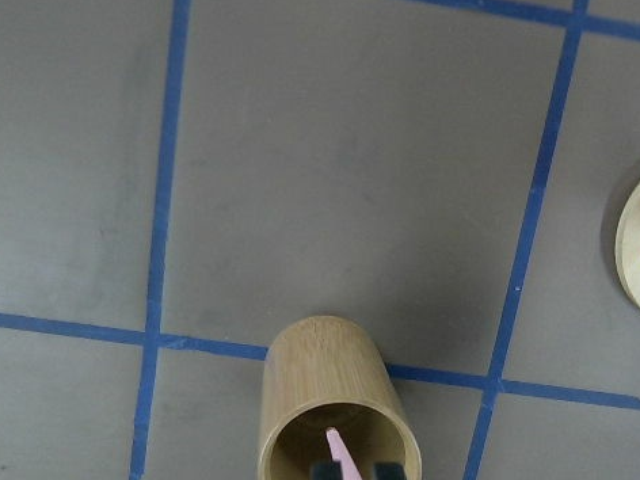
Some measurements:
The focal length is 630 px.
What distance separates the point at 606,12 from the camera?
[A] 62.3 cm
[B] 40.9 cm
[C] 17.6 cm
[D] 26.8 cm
B
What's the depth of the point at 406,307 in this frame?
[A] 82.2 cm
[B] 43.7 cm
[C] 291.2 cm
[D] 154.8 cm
B
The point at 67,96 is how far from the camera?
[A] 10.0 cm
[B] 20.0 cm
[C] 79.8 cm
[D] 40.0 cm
D
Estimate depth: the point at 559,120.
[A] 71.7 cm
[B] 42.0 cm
B
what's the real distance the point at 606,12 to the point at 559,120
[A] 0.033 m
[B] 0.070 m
B
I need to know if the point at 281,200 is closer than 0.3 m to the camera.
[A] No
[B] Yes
A
